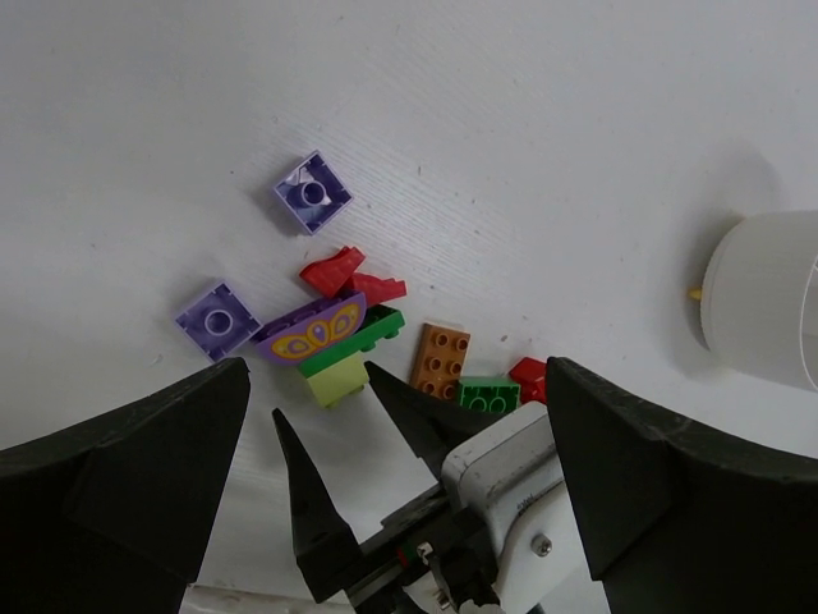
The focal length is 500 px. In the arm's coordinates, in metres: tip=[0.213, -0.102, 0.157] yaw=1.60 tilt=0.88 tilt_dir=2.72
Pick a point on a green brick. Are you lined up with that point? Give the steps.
Green brick: pixel (385, 320)
Where the gripper would land if lowered vertically: (288, 318)
Error right in the image ≈ 0.052 m
Error up in the image ≈ -0.004 m
Image right, in the arm's axes = (cos(yaw), sin(yaw)) = (cos(1.60), sin(1.60)) = (-0.029, 1.000)
Image up, in the arm's axes = (-sin(yaw), cos(yaw)) = (-1.000, -0.029)
Move = error right · image right + error up · image up = 0.052 · (-0.029, 1.000) + (-0.004) · (-1.000, -0.029) = (0.002, 0.052) m
New position = tip + move = (0.213, -0.102) + (0.002, 0.052) = (0.215, -0.050) m
Length of the move = √(0.002² + 0.052²) = 0.052 m
Lined up (within 0.02 m)? 0.052 ≥ 0.02, so no
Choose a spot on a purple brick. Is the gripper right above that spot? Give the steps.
Purple brick: pixel (217, 320)
Where the gripper would land if lowered vertically: (288, 318)
Error right in the image ≈ -0.035 m
Error up in the image ≈ 0.002 m
Image right, in the arm's axes = (cos(yaw), sin(yaw)) = (cos(1.60), sin(1.60)) = (-0.029, 1.000)
Image up, in the arm's axes = (-sin(yaw), cos(yaw)) = (-1.000, -0.029)
Move = error right · image right + error up · image up = -0.035 · (-0.029, 1.000) + 0.002 · (-1.000, -0.029) = (-0.001, -0.035) m
New position = tip + move = (0.213, -0.102) + (-0.001, -0.035) = (0.212, -0.137) m
Length of the move = √((-0.001)² + (-0.035)²) = 0.035 m
Lined up (within 0.02 m)? 0.035 ≥ 0.02, so no
